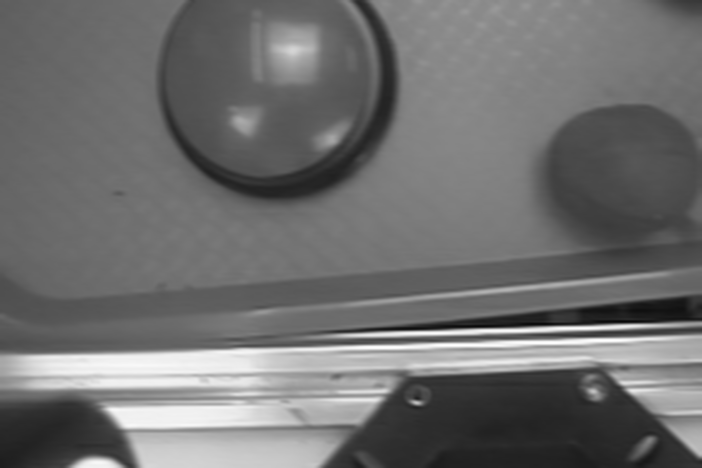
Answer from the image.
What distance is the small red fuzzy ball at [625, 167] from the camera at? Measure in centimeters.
26.3 cm

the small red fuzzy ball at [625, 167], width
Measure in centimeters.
5.2 cm

